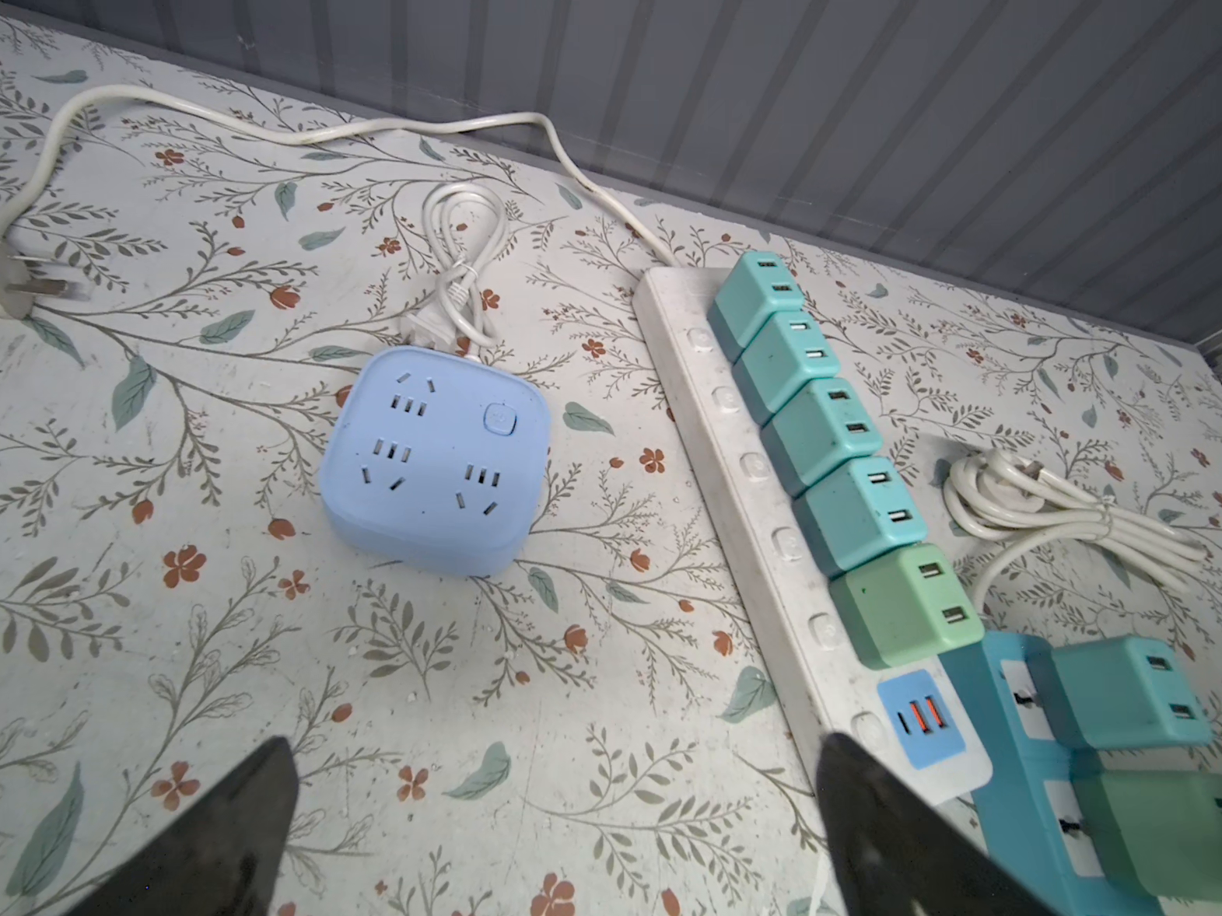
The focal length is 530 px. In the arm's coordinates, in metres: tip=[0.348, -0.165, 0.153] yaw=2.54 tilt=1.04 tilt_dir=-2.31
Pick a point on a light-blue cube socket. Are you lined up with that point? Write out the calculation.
Light-blue cube socket: at (759, 289)
Spot straight below the gripper: (469, 796)
Offset right in the picture ≈ 0.131 m
Offset up in the picture ≈ 0.221 m
Picture right, in the arm's axes = (cos(yaw), sin(yaw)) = (cos(2.54), sin(2.54)) = (-0.824, 0.566)
Picture up, in the arm's axes = (-sin(yaw), cos(yaw)) = (-0.566, -0.824)
Move = offset right × picture right + offset up × picture up = 0.131 × (-0.824, 0.566) + 0.221 × (-0.566, -0.824) = (-0.233, -0.108) m
Goal = tip + move = (0.348, -0.165) + (-0.233, -0.108) = (0.115, -0.273) m
Length of the move = √((-0.233)² + (-0.108)²) = 0.257 m
Lined up (within 0.02 m)? 0.257 ≥ 0.02, so no
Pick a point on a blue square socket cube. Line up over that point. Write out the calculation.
Blue square socket cube: at (821, 429)
Spot straight below the gripper: (469, 796)
Offset right in the picture ≈ 0.152 m
Offset up in the picture ≈ 0.142 m
Picture right, in the arm's axes = (cos(yaw), sin(yaw)) = (cos(2.54), sin(2.54)) = (-0.824, 0.566)
Picture up, in the arm's axes = (-sin(yaw), cos(yaw)) = (-0.566, -0.824)
Move = offset right × picture right + offset up × picture up = 0.152 × (-0.824, 0.566) + 0.142 × (-0.566, -0.824) = (-0.206, -0.031) m
Goal = tip + move = (0.348, -0.165) + (-0.206, -0.031) = (0.142, -0.196) m
Length of the move = √((-0.206)² + (-0.031)²) = 0.208 m
Lined up before moving (within 0.02 m)? 0.208 ≥ 0.02, so no
